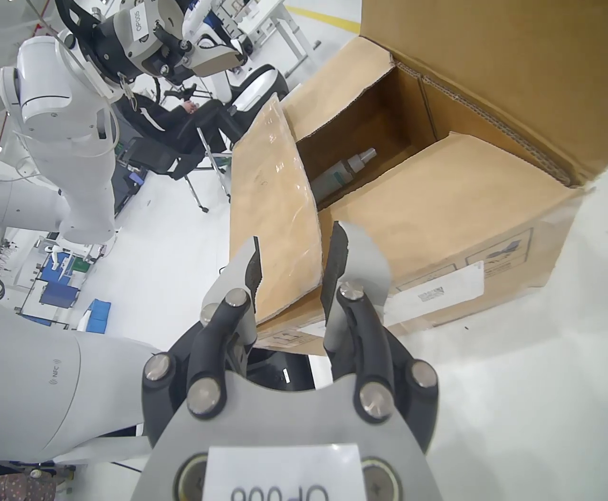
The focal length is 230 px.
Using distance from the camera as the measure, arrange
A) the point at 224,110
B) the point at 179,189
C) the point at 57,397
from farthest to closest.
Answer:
the point at 179,189
the point at 224,110
the point at 57,397

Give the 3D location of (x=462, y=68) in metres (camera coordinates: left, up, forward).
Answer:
(-0.109, 0.113, 0.135)

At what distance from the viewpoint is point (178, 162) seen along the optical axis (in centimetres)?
180.7

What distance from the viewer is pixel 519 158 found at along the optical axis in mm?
110

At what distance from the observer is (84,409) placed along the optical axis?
34.8cm

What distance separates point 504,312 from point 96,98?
48.8 centimetres

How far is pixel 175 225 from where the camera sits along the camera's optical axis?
256.5cm

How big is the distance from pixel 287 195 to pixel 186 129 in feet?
6.074

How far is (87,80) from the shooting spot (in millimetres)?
221

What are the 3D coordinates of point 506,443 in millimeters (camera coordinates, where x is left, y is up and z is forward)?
(-175, -166, 164)

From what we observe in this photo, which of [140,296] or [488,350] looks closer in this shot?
[488,350]

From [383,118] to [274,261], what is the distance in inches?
10.55

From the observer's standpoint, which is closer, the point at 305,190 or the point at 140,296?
the point at 305,190

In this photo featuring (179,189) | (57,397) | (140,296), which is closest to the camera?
(57,397)

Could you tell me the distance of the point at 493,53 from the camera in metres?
0.108

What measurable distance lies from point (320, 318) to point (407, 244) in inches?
3.09

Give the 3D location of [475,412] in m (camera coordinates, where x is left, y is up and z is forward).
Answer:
(-0.161, -0.151, 0.186)

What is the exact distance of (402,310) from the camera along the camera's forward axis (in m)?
0.173

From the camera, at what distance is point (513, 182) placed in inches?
4.18

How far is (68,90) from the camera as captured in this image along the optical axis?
228 millimetres

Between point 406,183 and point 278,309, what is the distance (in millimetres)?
128

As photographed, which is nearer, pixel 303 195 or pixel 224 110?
pixel 303 195

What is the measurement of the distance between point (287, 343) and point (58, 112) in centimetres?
35.4
